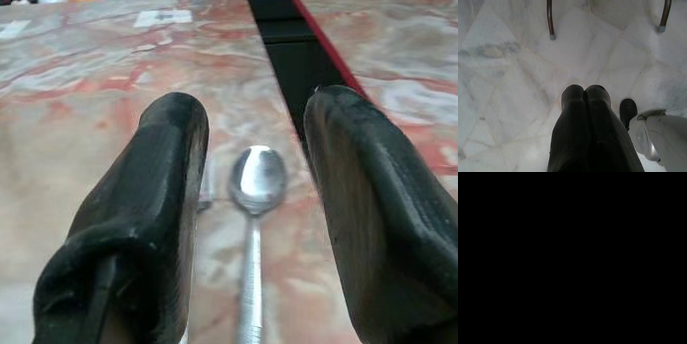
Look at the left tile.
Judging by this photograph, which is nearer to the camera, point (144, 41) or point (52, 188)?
point (52, 188)

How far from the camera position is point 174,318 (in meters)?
0.08

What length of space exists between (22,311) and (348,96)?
0.20 meters

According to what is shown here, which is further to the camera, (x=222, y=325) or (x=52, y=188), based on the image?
(x=52, y=188)

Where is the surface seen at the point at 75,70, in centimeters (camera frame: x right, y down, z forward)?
(-19.3, -12.7, 50.0)

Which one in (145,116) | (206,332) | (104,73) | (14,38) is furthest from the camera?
(14,38)

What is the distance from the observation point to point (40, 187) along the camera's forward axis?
303 mm

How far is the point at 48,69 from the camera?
0.51 m

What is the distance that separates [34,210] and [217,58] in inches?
12.27

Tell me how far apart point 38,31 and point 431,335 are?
75.2 centimetres

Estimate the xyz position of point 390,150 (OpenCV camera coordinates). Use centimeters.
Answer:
(2.7, -0.4, 6.6)

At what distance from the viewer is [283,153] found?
32.1 centimetres

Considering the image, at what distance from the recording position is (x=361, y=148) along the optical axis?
68 millimetres

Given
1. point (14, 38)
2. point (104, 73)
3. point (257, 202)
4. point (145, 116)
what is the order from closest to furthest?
point (145, 116) < point (257, 202) < point (104, 73) < point (14, 38)

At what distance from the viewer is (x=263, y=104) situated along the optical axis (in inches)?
15.55

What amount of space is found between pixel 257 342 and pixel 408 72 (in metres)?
0.34

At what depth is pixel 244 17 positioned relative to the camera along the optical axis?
68.1 centimetres

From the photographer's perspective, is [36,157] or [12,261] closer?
[12,261]

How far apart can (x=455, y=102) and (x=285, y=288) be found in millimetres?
256

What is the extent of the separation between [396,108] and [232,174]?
16.7 cm

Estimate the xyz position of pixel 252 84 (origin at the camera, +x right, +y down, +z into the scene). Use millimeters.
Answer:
(26, -96, 438)

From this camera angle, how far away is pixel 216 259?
23.5 cm

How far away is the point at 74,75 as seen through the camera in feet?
1.61
